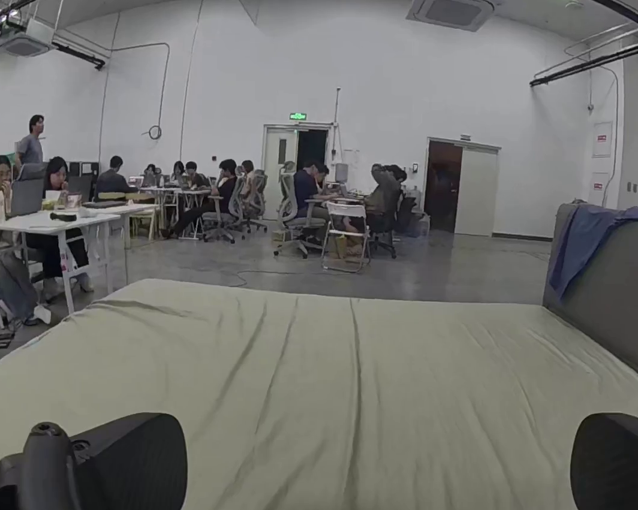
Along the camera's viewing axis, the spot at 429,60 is 639.5 cm out.
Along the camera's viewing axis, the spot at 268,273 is 366.4 cm out.
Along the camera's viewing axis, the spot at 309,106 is 688.1 cm out.
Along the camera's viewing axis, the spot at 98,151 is 739.5 cm out.
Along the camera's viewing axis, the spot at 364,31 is 638.9 cm out.
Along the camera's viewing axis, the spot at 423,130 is 677.5 cm out.
